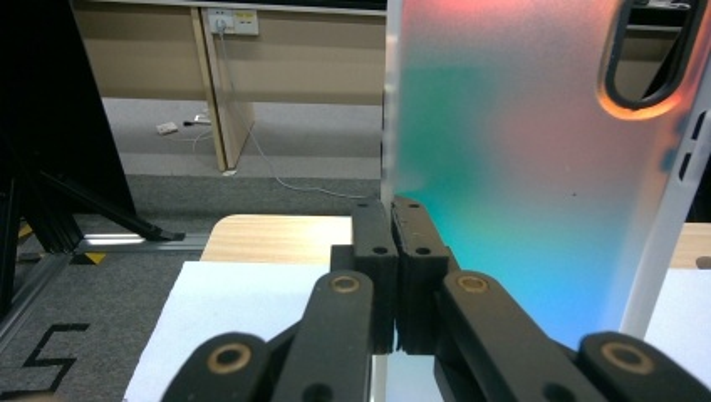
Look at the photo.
**Question:** what is distance of the point at (156, 260) to the camera
I need it in m. Digits only.
**Answer:** 1.19

**Question:** Which of the two, the point at (89, 200) or the point at (572, 206), is further from the camera?
**Answer:** point at (89, 200)

**Question:** The point at (572, 206) to the point at (89, 200), how far in m? Digits only.
**Answer:** 1.34

**Question:** Does the point at (213, 154) fall at a range of less than 3 metres from the camera?
**Answer:** yes

**Question:** Estimate depth: the point at (626, 81). I need it in m. Digits only.
**Answer:** 1.55

**Question:** From the viewpoint of this shot, is the point at (113, 231) under 3 metres away?
**Answer:** yes

